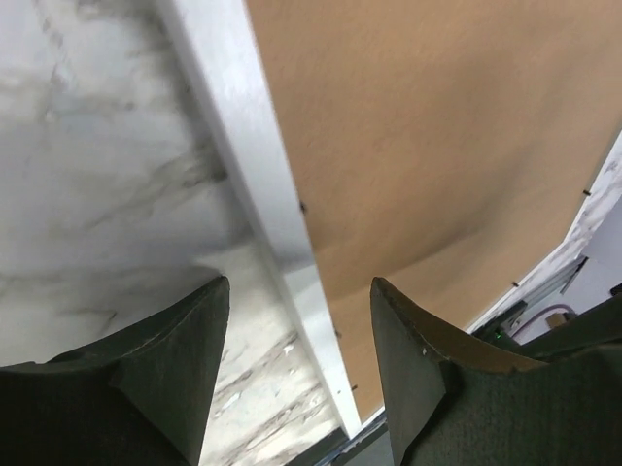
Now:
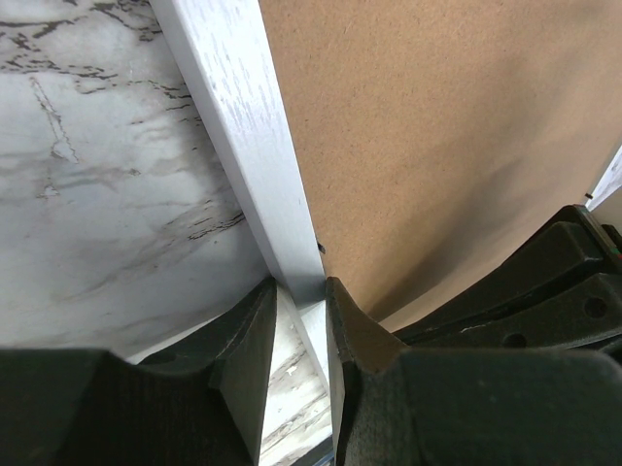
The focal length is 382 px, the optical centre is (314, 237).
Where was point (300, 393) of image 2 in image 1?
[297, 378]
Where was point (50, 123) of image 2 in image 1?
[51, 45]
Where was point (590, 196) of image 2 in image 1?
[588, 193]
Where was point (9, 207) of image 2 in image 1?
[11, 126]
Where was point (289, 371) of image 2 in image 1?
[285, 350]
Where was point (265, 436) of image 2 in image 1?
[262, 423]
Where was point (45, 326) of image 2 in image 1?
[42, 261]
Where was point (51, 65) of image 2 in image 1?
out of view
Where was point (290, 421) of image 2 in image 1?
[288, 409]
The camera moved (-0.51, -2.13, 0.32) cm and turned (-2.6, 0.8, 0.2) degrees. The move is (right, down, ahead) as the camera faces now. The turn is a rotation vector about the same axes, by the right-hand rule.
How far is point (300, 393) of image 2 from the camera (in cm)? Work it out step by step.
Same point in image 1: (297, 378)
Lens distortion: small
Without the rotation = (297, 378) rotated by (2.6, -0.8, -0.2) degrees = (292, 359)
Parallax in y = 359 - 393 = -34 px
Pixels from centre = 359 - 237 = 122 px
Depth = (focal length × move down - pixels from centre × move ahead) / parallax = (382 × (-2.13) - 122 × 0.32) / (-34) = (-813.66 - 39.04) / (-34) = -852.7 / (-34) = 25.1 cm
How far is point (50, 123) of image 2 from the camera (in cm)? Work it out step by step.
Same point in image 1: (51, 45)
Lens distortion: small
Without the rotation = (51, 45) rotated by (2.6, -0.8, -0.2) degrees = (36, 22)
Parallax in y = 22 - 123 = -101 px
Pixels from centre = 22 - 237 = -215 px
Depth = (focal length × move down - pixels from centre × move ahead) / parallax = (382 × (-2.13) - (-215) × 0.32) / (-101) = (-813.66 - (-68.8)) / (-101) = -744.86 / (-101) = 7.4 cm
